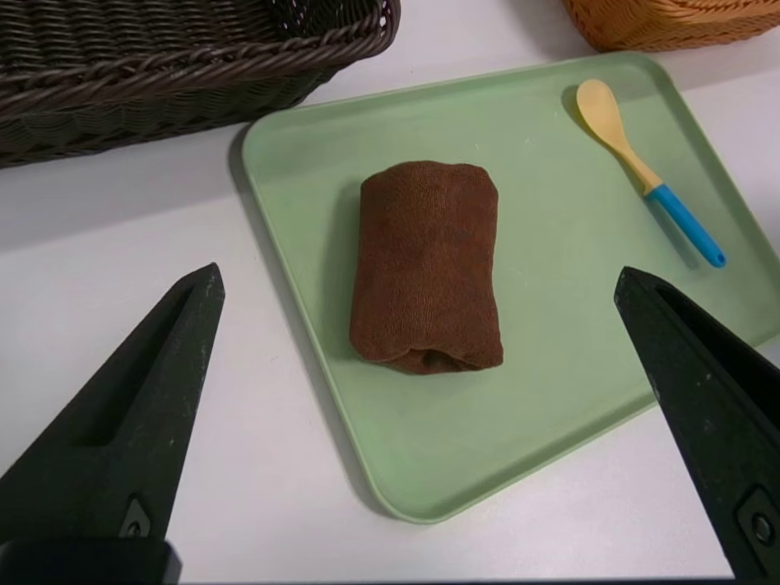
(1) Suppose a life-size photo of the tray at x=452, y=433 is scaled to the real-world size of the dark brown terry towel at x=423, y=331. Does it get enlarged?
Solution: no
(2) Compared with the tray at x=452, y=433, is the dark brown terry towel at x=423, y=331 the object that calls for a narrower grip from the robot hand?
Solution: yes
